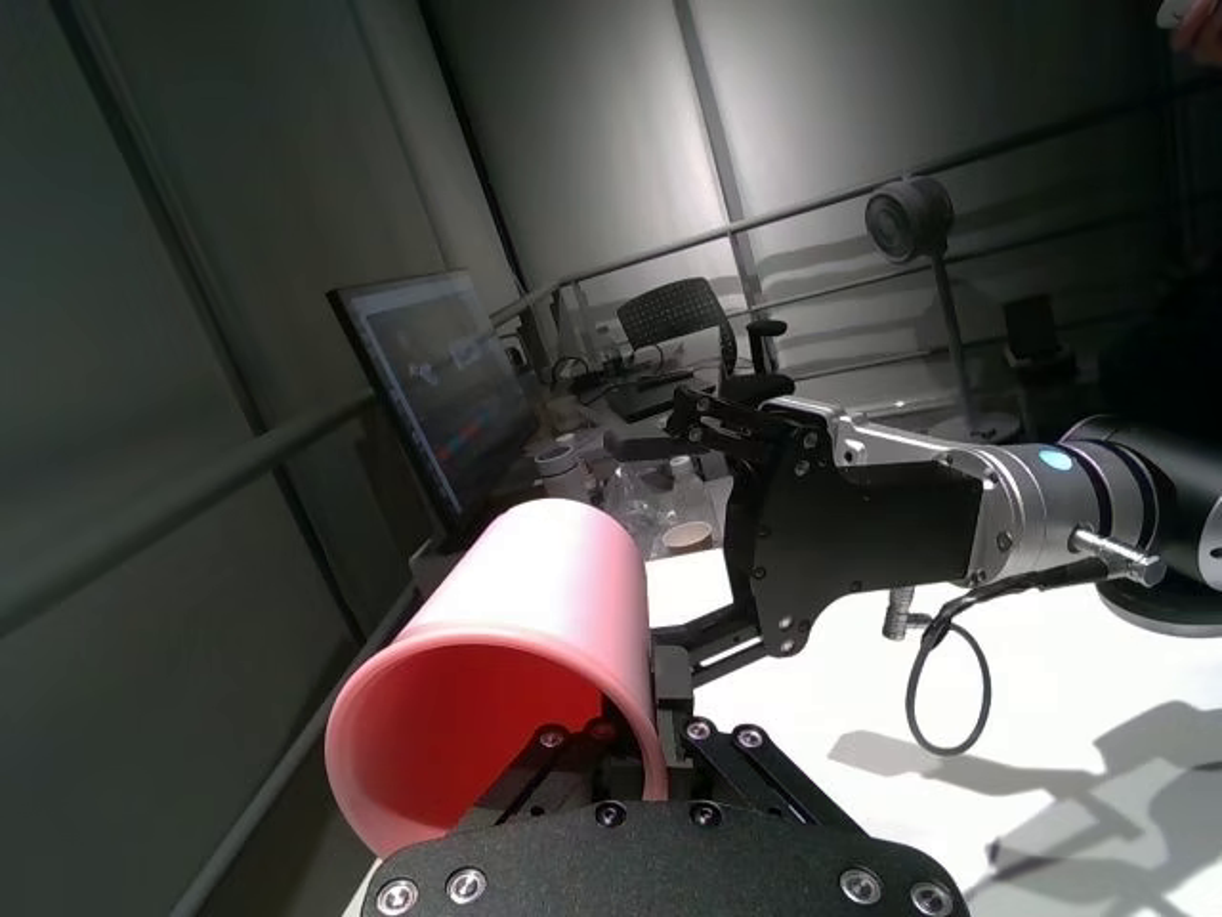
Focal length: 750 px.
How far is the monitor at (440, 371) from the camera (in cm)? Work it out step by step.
True span ~ 36.0 cm
Edge pixels: (395, 282), (496, 481)
Apparent span = sqrt((496 - 395)**2 + (481 - 282)**2) = 223 px
Distance from the camera = focal length * true span / apparent span = 750 * 36.0 / 223 = 121.1 cm
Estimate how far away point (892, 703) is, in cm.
50.6
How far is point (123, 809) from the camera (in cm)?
89.8
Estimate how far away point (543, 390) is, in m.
2.252
